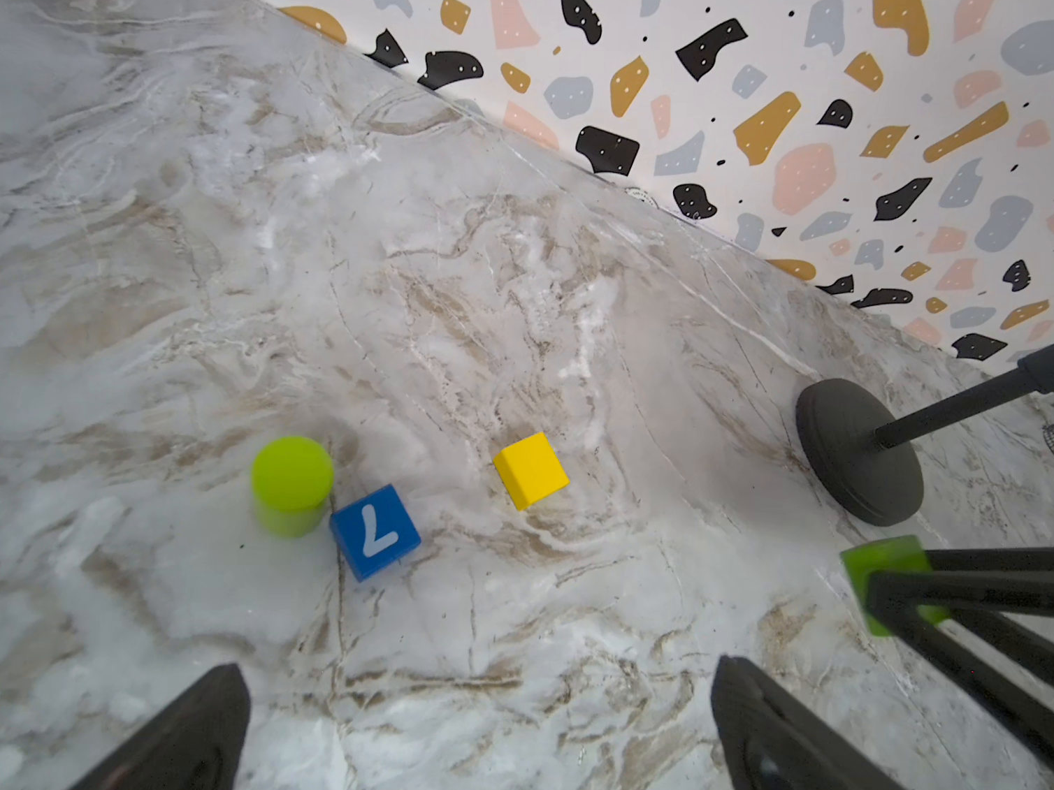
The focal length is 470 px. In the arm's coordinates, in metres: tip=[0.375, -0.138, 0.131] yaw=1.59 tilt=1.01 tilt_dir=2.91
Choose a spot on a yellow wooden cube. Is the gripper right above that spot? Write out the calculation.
Yellow wooden cube: at (531, 470)
Where the gripper would land: (372, 701)
Gap right in the picture: about 0.070 m
Gap up in the picture: about 0.099 m
Picture right, in the arm's axes = (cos(yaw), sin(yaw)) = (cos(1.59), sin(1.59)) = (-0.019, 1.000)
Picture up, in the arm's axes = (-sin(yaw), cos(yaw)) = (-1.000, -0.019)
Move = gap right * picture right + gap up * picture up = 0.070 * (-0.019, 1.000) + 0.099 * (-1.000, -0.019) = (-0.100, 0.068) m
Target = tip + move = (0.375, -0.138) + (-0.100, 0.068) = (0.275, -0.070) m
Length of the move = sqrt((-0.100)^2 + 0.068^2) = 0.121 m
Lined up (within 0.02 m)? 0.121 >= 0.02, so no
